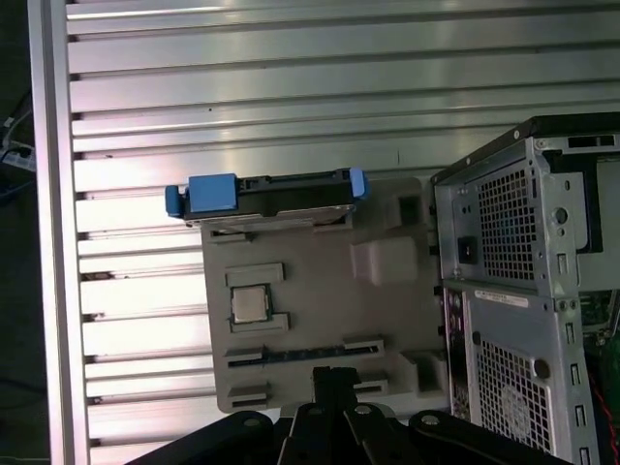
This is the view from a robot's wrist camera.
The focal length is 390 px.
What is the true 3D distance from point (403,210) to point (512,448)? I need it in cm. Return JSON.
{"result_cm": 25.9}
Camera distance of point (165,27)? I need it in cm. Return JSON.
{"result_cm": 38.5}
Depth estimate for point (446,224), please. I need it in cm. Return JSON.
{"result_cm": 37.2}
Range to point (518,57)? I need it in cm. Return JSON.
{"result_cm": 39.2}
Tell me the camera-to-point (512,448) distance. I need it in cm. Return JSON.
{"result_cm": 9.3}
